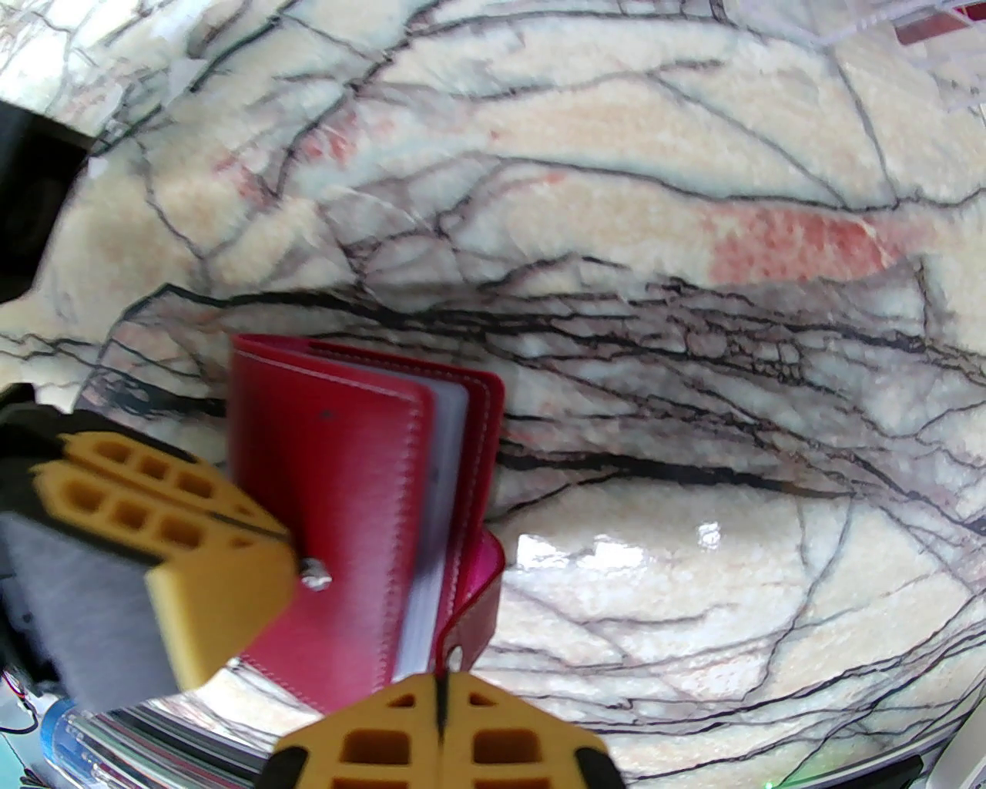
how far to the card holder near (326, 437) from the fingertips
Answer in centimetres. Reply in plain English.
Measured at the fingertips, my distance to the card holder near (326, 437) is 5.3 cm.

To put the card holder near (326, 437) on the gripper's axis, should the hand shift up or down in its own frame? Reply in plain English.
In the gripper's frame, pointing straight at the card holder near (326, 437) requires the gripper to move up.

